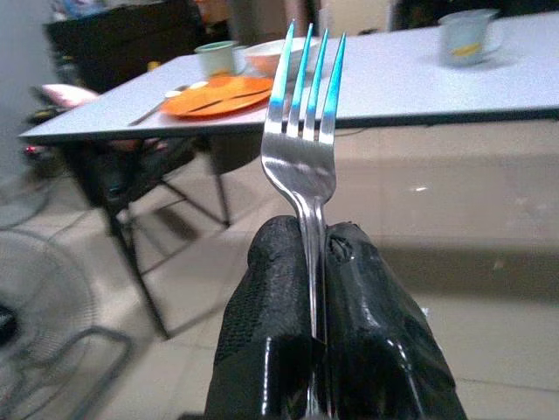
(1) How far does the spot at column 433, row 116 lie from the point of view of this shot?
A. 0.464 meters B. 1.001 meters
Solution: A.
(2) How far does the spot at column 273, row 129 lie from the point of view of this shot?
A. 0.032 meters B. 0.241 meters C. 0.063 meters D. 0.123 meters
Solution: D.
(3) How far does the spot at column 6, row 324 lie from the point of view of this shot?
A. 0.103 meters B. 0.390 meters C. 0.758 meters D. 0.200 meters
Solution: C.
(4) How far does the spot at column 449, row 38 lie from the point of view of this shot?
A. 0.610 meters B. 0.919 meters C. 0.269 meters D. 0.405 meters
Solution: A.
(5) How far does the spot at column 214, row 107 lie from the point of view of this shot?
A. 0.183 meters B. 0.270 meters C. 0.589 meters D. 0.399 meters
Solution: C.
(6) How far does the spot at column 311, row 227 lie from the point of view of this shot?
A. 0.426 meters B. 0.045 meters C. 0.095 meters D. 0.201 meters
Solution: C.
